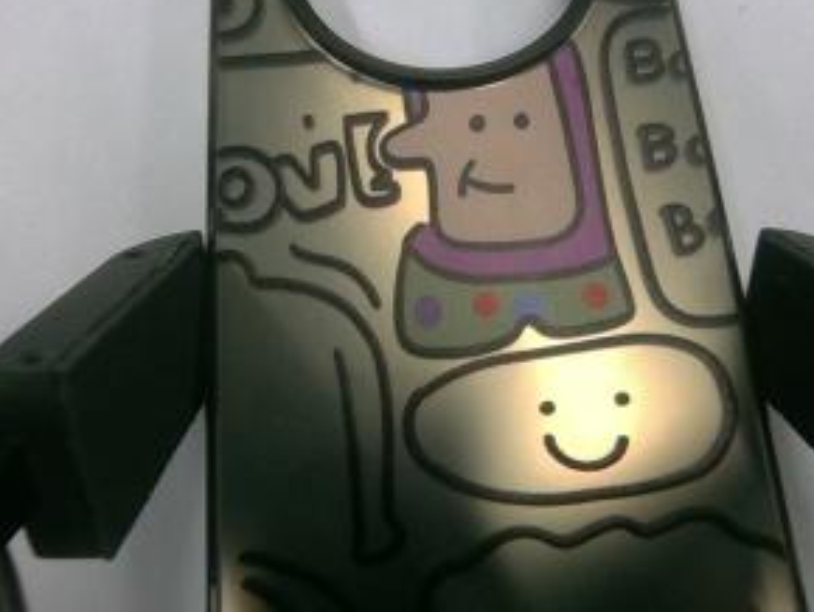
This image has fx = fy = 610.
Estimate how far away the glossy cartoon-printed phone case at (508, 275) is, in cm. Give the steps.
Actual size ≈ 7.5 cm
Opposite edges: (217, 275), (731, 275)
Size in the image = 731 - 217 = 514 px
Depth = focal length * actual size / size in the image = 610 * 7.5 / 514 = 8.9 cm
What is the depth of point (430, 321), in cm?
8.7
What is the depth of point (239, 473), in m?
0.08
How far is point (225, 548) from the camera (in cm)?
8.0
